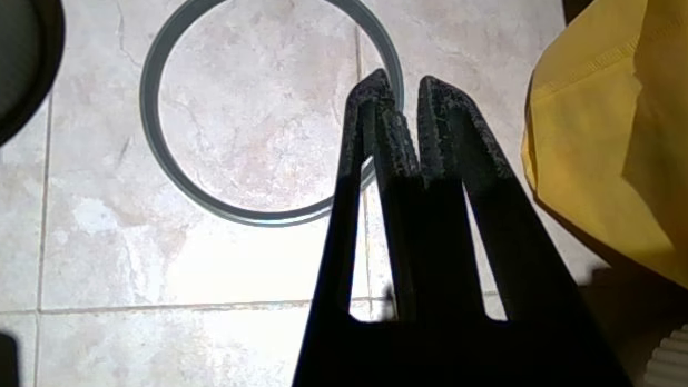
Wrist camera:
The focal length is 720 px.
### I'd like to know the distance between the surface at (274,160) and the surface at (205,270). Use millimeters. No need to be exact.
around 128 millimetres

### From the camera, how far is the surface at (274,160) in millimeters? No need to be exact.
around 731 millimetres

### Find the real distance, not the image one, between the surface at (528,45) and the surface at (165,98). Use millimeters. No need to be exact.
around 400 millimetres

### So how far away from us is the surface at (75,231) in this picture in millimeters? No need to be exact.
around 713 millimetres

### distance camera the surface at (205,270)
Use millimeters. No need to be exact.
around 710 millimetres

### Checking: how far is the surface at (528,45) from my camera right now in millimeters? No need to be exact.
around 788 millimetres

